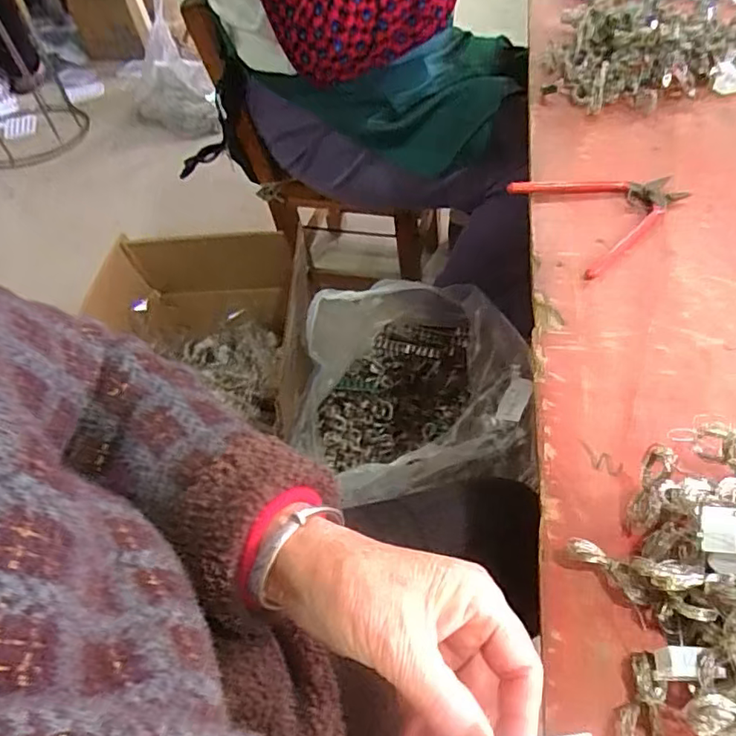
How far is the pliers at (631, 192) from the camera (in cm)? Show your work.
Edge pixels: (507, 192), (689, 193)
Actual span across the line of sight ≈ 15.6 cm
Apparent span = √((689 − 507)² + (193 − 192)²) = 182 px
Focal length ≈ 570 px
Distance = focal length × actual span ÷ apparent span = 570 × 15.6 ÷ 182 = 48.9 cm
